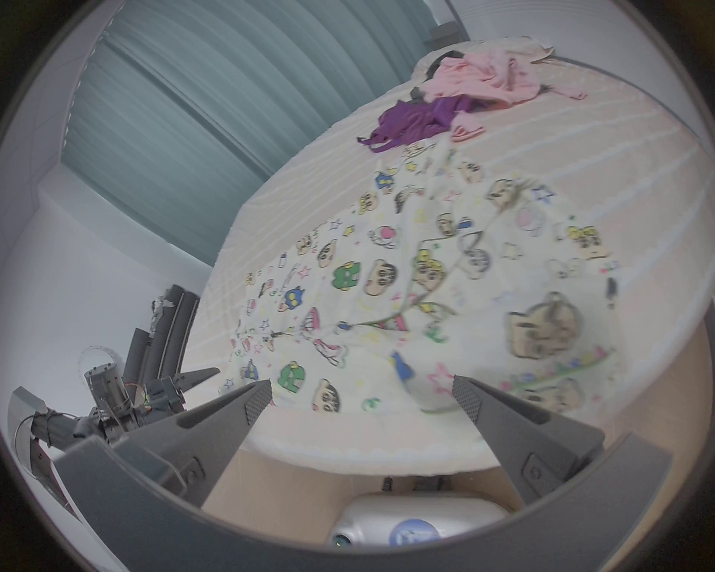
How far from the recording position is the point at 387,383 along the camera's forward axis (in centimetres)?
17.1

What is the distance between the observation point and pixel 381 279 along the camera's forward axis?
0.240m

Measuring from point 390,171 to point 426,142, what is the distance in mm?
92

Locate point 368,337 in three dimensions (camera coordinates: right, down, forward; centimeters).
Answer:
(1.2, 5.4, 20.1)

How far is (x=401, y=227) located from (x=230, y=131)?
1685 millimetres

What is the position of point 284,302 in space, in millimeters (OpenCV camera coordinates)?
(-131, 29, 337)

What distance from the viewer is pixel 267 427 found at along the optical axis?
0.765 ft

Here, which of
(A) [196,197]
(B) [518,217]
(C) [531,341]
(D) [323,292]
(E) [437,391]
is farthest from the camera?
(A) [196,197]

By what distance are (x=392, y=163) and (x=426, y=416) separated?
0.434 m

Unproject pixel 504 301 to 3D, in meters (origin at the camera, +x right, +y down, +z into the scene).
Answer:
(0.126, 0.013, 0.140)

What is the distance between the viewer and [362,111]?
0.771 metres

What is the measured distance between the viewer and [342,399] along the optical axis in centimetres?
19.1

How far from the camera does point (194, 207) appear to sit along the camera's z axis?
1.440 meters

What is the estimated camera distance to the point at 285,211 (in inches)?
23.23

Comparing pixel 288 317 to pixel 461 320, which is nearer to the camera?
pixel 461 320

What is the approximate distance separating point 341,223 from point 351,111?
1358 mm

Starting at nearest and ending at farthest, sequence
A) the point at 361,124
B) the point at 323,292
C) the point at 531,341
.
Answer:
the point at 531,341, the point at 323,292, the point at 361,124

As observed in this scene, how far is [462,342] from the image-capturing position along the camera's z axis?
5.82 inches

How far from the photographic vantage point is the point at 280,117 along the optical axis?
1.052 meters

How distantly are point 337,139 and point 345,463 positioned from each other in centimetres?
98.2

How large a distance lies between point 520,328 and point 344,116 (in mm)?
1620

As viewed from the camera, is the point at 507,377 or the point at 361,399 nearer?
the point at 507,377

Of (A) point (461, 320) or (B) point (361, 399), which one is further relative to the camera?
(B) point (361, 399)
